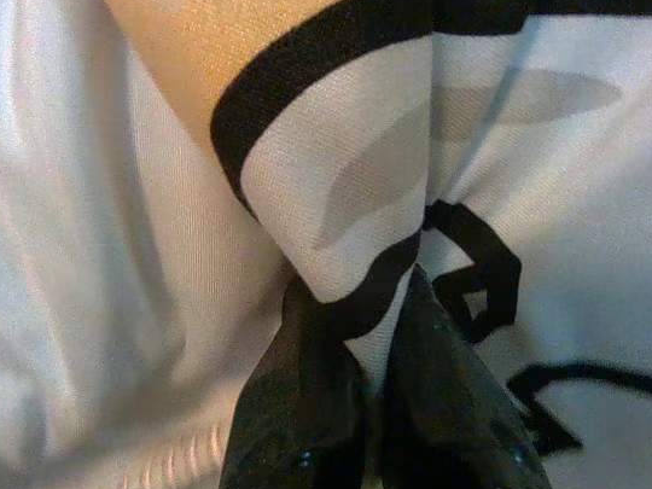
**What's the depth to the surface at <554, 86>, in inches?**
3.0 inches.

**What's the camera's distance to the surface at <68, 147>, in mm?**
74 millimetres.

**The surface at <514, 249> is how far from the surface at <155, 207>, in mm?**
63 millimetres.

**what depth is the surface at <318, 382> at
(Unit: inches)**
2.4 inches.

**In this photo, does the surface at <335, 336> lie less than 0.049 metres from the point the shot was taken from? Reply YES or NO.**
NO.

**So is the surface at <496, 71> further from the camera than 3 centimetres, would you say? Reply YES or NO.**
YES.

